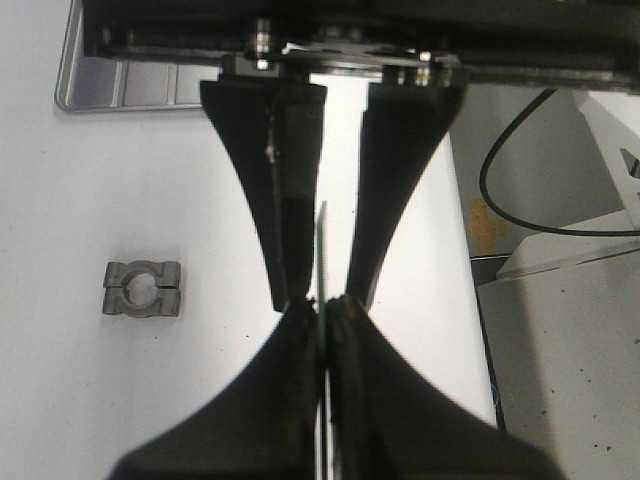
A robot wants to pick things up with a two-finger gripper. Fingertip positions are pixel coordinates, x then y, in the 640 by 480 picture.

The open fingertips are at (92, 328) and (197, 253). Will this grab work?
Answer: Yes

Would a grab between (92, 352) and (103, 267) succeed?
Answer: No

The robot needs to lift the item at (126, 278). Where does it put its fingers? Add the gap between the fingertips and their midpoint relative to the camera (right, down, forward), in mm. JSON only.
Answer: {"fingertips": [[139, 333], [150, 248]], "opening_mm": 63, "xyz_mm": [-128, 53, 359]}

